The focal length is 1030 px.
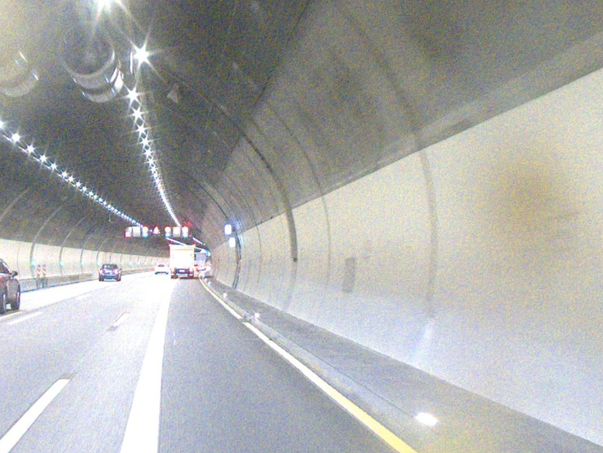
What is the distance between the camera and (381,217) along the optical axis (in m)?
18.8

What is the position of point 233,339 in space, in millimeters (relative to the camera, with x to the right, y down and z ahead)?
(-1405, 2224, 21192)

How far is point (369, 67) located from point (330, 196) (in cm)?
830

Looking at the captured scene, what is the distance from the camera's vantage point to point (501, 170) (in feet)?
39.7

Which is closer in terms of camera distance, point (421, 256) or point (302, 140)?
point (421, 256)

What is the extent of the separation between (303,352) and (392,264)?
212 centimetres

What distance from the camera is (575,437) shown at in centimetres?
896

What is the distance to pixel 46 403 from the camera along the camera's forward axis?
11441mm

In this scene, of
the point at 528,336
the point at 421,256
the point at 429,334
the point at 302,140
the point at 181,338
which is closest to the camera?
the point at 528,336

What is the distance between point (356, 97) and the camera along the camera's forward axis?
17475 mm

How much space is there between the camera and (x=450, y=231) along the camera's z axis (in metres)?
14.4

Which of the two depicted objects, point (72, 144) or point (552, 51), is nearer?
point (552, 51)

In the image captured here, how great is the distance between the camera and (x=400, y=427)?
32.6ft

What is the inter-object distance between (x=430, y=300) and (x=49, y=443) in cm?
741

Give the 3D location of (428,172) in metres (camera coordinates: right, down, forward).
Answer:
(1.82, -0.73, 15.16)

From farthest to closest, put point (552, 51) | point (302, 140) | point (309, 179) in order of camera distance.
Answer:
1. point (309, 179)
2. point (302, 140)
3. point (552, 51)

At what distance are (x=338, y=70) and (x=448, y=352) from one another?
5564mm

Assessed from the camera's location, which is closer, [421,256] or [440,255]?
[440,255]

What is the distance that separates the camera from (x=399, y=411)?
1075 centimetres

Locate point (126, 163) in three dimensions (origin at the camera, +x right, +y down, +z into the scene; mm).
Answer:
(-12248, -4184, 71199)

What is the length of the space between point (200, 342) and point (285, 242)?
1445cm

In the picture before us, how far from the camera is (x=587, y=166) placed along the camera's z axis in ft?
31.9

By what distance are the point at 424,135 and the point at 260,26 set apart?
19.0ft
